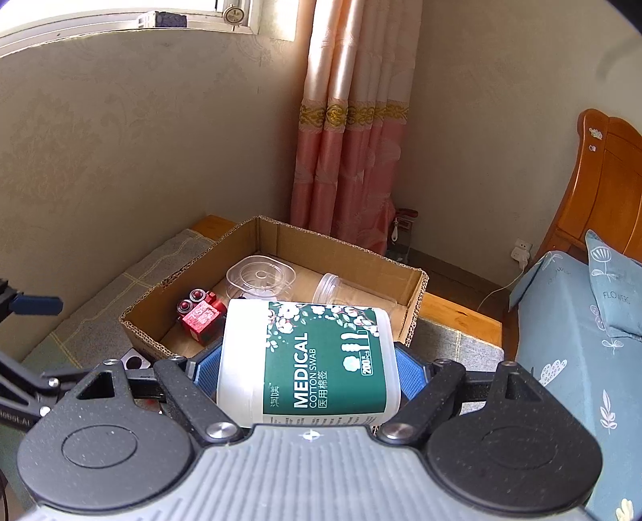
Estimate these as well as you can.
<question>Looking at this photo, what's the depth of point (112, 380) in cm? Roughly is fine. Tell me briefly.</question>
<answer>It's 7 cm away.</answer>
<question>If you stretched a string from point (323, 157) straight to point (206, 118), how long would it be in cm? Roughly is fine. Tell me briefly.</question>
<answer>About 31 cm, straight-line.</answer>
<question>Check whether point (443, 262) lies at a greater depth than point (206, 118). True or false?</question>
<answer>True</answer>
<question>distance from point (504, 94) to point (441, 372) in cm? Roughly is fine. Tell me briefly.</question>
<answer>Roughly 129 cm.</answer>
